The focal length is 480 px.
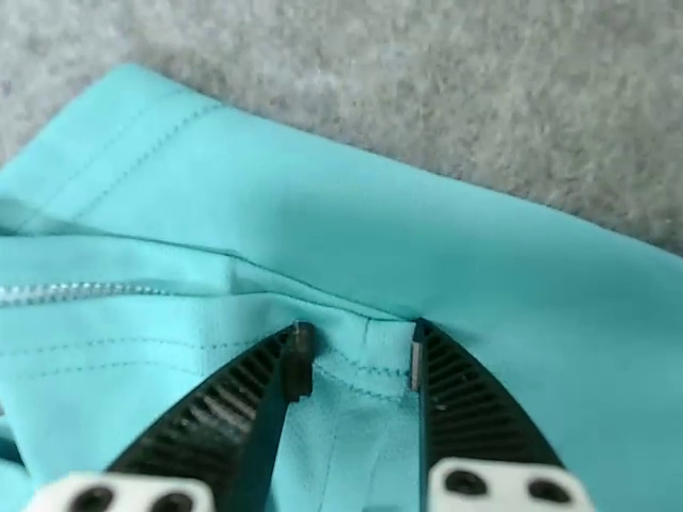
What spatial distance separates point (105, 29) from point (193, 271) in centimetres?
6.2

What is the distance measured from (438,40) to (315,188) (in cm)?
4.4

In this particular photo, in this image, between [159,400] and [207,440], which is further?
[159,400]

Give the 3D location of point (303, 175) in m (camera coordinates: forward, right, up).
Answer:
(0.117, -0.006, 0.019)

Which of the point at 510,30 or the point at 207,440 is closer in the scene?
the point at 207,440

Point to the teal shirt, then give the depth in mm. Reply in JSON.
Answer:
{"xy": [427, 245], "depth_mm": 119}

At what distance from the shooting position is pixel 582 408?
13.0 centimetres

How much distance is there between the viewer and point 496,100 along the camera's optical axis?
0.116 m

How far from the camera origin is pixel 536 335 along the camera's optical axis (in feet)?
0.412

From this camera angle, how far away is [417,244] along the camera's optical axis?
119 millimetres

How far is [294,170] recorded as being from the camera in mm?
117

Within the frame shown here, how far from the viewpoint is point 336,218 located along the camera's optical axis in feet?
0.389

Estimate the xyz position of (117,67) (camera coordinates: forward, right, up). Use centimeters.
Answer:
(12.0, -5.2, 4.5)

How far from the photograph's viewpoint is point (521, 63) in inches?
4.44

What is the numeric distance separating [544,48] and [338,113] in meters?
0.049

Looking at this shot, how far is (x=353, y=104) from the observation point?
0.391ft

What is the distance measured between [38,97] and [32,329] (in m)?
0.058
